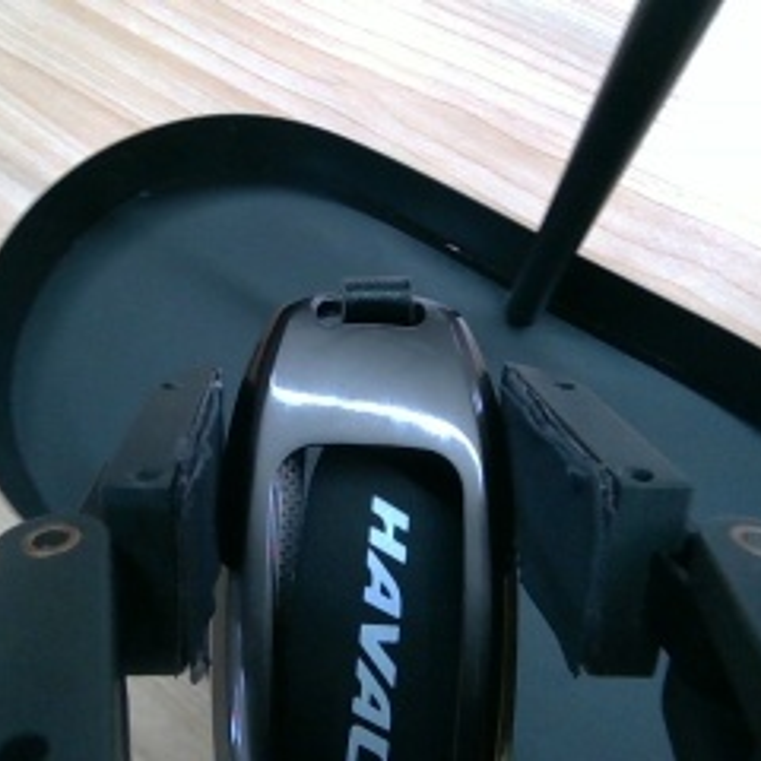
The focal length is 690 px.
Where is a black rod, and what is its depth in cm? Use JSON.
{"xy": [591, 169], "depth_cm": 15.1}
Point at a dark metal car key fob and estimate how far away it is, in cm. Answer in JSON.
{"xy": [366, 591], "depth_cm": 8.3}
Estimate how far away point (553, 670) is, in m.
0.19
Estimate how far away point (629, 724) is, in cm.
18.7
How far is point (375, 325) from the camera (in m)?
0.10
